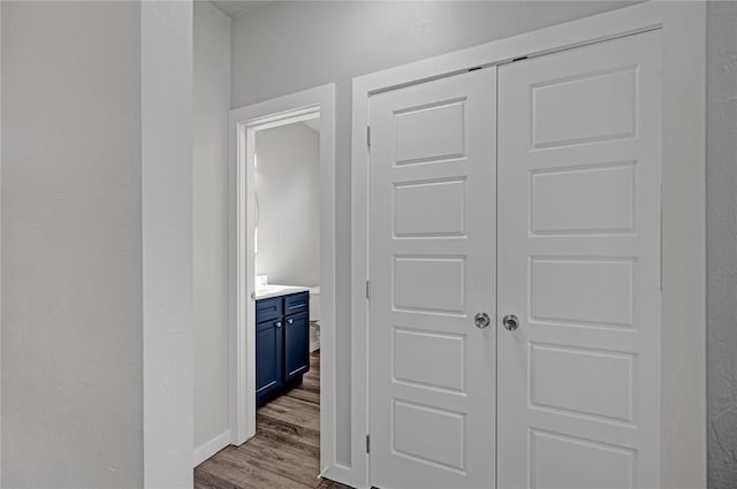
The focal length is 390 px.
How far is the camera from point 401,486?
6.40 ft

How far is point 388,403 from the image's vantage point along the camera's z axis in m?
1.98

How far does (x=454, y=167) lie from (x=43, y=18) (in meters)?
1.48

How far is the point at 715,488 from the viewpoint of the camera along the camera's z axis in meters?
1.34

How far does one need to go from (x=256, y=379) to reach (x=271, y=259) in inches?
69.1

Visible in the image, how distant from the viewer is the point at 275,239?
4480mm

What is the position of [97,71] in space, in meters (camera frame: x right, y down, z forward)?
(-0.44, -0.28, 0.63)

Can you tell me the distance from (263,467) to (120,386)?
1957 mm

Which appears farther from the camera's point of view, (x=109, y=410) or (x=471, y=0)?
(x=471, y=0)

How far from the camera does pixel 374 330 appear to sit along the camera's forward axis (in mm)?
2020

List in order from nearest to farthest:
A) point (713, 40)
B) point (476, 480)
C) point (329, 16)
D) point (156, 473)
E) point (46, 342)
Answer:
1. point (156, 473)
2. point (46, 342)
3. point (713, 40)
4. point (476, 480)
5. point (329, 16)

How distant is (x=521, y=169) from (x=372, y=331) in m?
1.06

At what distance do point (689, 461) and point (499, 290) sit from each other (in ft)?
2.83

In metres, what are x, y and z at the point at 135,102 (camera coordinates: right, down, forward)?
(-0.35, -0.21, 0.59)

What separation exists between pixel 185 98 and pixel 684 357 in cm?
173

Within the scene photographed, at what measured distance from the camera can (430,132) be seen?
187 centimetres

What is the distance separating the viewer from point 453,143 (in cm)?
181

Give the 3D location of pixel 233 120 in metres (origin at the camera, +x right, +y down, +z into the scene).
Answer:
(-0.89, -0.82, 2.56)

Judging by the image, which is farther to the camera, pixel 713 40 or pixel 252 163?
pixel 252 163

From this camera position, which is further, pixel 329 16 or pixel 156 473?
pixel 329 16

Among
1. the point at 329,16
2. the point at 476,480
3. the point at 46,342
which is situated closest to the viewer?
the point at 46,342

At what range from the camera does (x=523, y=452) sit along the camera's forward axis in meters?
1.68

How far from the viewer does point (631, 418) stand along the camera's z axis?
1482 millimetres
